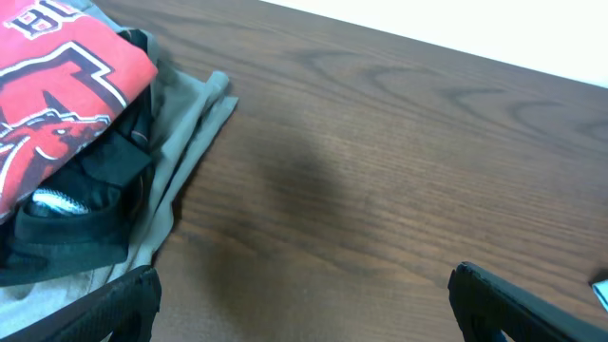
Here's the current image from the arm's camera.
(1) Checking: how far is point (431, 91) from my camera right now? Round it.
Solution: 16 in.
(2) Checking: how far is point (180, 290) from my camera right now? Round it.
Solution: 9 in.
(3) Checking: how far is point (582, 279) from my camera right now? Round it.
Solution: 12 in.
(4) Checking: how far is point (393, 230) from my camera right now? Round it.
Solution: 12 in.
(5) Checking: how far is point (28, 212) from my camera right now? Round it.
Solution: 6 in.
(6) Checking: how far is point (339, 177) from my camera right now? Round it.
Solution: 12 in.
